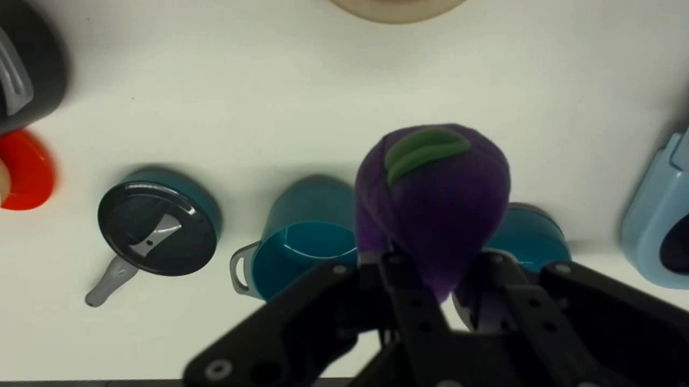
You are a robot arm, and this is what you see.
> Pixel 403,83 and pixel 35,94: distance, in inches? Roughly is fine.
roughly 11 in
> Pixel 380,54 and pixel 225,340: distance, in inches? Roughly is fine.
roughly 11 in
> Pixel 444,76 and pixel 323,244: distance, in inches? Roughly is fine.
roughly 8 in
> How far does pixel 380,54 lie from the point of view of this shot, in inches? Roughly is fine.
roughly 13 in
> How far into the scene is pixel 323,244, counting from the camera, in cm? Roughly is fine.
roughly 40 cm
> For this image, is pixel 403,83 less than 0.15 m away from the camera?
nope
